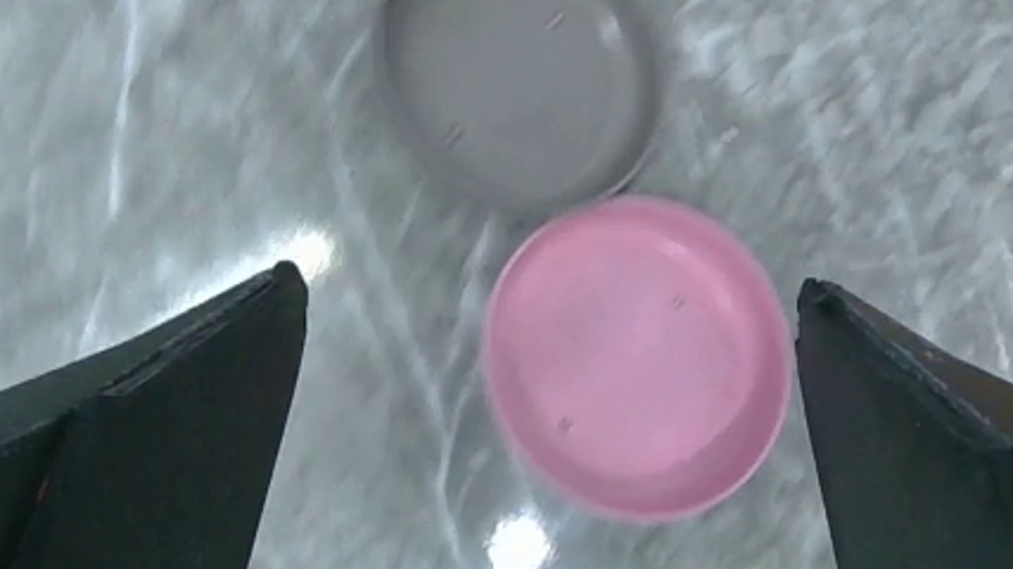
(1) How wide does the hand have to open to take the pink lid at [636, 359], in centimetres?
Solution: I'd say 11.2 centimetres.
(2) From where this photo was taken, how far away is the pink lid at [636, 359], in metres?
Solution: The camera is 0.345 metres from the pink lid at [636, 359].
